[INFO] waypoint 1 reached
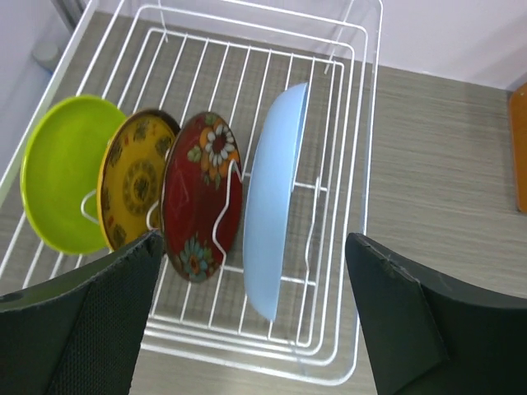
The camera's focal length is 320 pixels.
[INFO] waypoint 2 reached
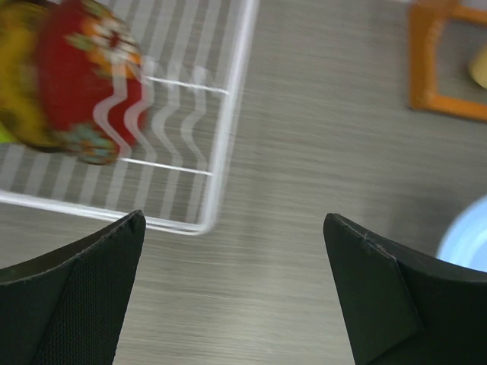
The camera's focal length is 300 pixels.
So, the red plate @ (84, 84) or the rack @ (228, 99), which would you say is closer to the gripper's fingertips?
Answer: The red plate.
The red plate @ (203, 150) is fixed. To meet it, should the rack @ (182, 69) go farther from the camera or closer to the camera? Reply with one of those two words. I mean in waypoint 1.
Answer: Closer.
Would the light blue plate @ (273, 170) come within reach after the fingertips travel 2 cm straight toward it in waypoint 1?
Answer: No.
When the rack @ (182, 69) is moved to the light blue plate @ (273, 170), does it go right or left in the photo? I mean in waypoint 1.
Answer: Right.
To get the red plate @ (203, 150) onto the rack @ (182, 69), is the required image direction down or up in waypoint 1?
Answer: Up.
